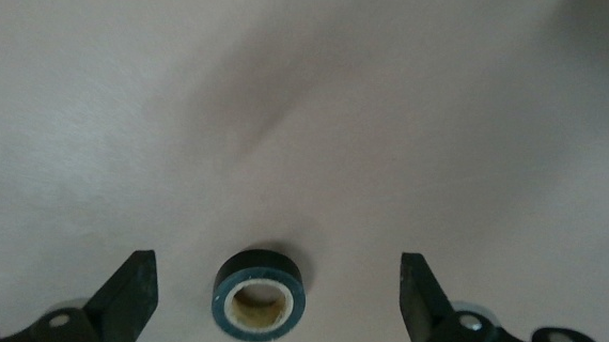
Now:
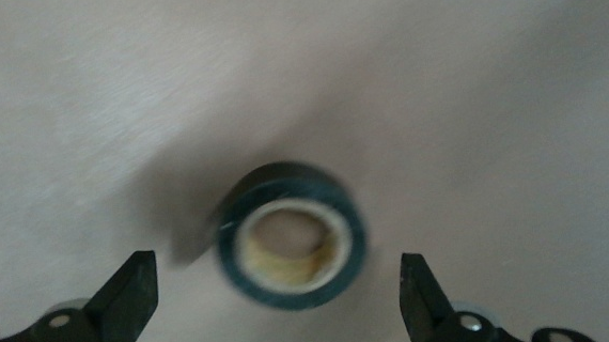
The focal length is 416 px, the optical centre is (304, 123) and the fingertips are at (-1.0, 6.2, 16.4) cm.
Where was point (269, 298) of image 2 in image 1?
[247, 337]
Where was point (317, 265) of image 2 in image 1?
[275, 313]
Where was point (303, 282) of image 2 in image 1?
[268, 325]
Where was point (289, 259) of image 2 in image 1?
[257, 309]
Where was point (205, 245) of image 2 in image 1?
[203, 305]
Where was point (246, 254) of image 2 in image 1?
[230, 312]
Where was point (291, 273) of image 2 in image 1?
[259, 319]
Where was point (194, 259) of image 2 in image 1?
[197, 313]
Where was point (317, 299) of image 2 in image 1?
[277, 335]
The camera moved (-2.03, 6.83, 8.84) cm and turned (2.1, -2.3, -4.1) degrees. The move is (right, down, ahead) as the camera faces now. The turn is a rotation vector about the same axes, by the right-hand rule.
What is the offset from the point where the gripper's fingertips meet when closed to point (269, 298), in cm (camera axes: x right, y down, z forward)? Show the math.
In image 1: (247, 337)
Lens distortion: small
Corrected for the turn = (247, 337) rotated by (-2.1, 2.3, 4.1) degrees = (247, 351)
Parallax in y = 351 - 298 = 53 px
Pixels from centre = 351 - 123 = 228 px
Depth = (focal length × move down - pixels from centre × move ahead) / parallax = (416 × 6.83 - 228 × 8.84) / 53 = (2841.28 - 2015.52) / 53 = 825.76 / 53 = 15.6 cm
Right of the camera = (x - centre x) × depth / focal length = (269 - 304) × 15.6 / 416 = -1.3 cm
Down from the camera = (y - centre y) × depth / focal length = (298 - 123) × 15.6 / 416 = 6.6 cm
From the fingertips = (right, down, depth) - fingertips = (-1.3, 6.6, 15.6) - (-1.0, 6.2, 16.4) = (-0.3, 0.4, -0.8) cm
Between the fingers? yes
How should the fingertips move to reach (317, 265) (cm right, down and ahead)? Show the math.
In image 1: (275, 313)
Lens distortion: small
Corrected for the turn = (275, 313) rotated by (-2.1, 2.3, 4.1) degrees = (277, 329)
Parallax in y = 329 - 265 = 64 px
Pixels from centre = 329 - 123 = 206 px
Depth = (focal length × move down - pixels from centre × move ahead) / parallax = (416 × 6.83 - 206 × 8.84) / 64 = (2841.28 - 1821.04) / 64 = 1020.24 / 64 = 15.9 cm
Right of the camera = (x - centre x) × depth / focal length = (317 - 304) × 15.9 / 416 = 0.5 cm
Down from the camera = (y - centre y) × depth / focal length = (265 - 123) × 15.9 / 416 = 5.4 cm
From the fingertips = (right, down, depth) - fingertips = (0.5, 5.4, 15.9) - (-1.0, 6.2, 16.4) = (1.5, -0.8, -0.5) cm
Between the fingers? yes
